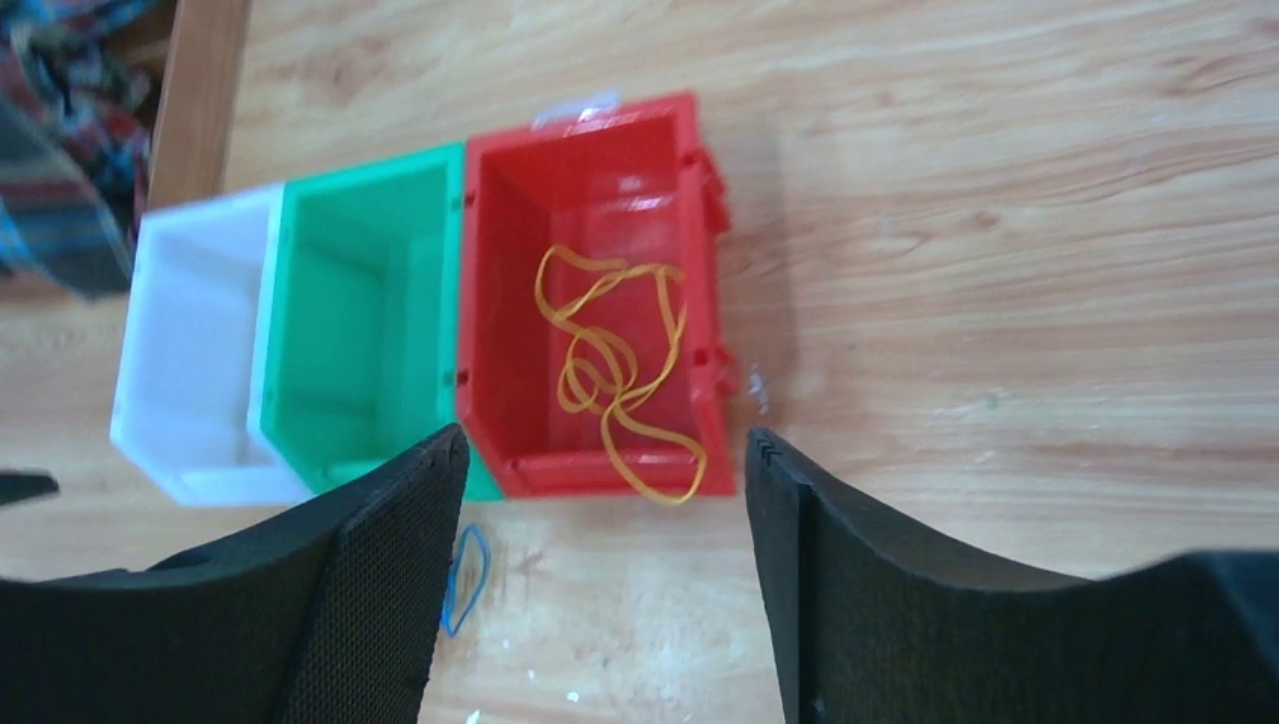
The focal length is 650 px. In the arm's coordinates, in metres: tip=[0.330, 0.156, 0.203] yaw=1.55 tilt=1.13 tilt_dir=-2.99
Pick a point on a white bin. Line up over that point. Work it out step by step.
White bin: pixel (180, 415)
Spot straight below the gripper: (754, 480)
Offset right in the picture ≈ -0.353 m
Offset up in the picture ≈ 0.043 m
Picture right, in the arm's axes = (cos(yaw), sin(yaw)) = (cos(1.55), sin(1.55)) = (0.021, 1.000)
Picture up, in the arm's axes = (-sin(yaw), cos(yaw)) = (-1.000, 0.021)
Move = offset right · picture right + offset up · picture up = -0.353 · (0.021, 1.000) + 0.043 · (-1.000, 0.021) = (-0.050, -0.352) m
Goal = tip + move = (0.330, 0.156) + (-0.050, -0.352) = (0.280, -0.196) m
Length of the move = √((-0.050)² + (-0.352)²) = 0.356 m
Lined up already (within 0.02 m)? 0.356 ≥ 0.02, so no
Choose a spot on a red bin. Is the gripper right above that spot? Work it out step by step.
Red bin: pixel (598, 184)
Spot straight below the gripper: (754, 480)
Offset right in the picture ≈ -0.073 m
Offset up in the picture ≈ 0.159 m
Picture right, in the arm's axes = (cos(yaw), sin(yaw)) = (cos(1.55), sin(1.55)) = (0.021, 1.000)
Picture up, in the arm's axes = (-sin(yaw), cos(yaw)) = (-1.000, 0.021)
Move = offset right · picture right + offset up · picture up = -0.073 · (0.021, 1.000) + 0.159 · (-1.000, 0.021) = (-0.161, -0.070) m
Goal = tip + move = (0.330, 0.156) + (-0.161, -0.070) = (0.169, 0.086) m
Length of the move = √((-0.161)² + (-0.070)²) = 0.176 m
Lined up (within 0.02 m)? 0.176 ≥ 0.02, so no
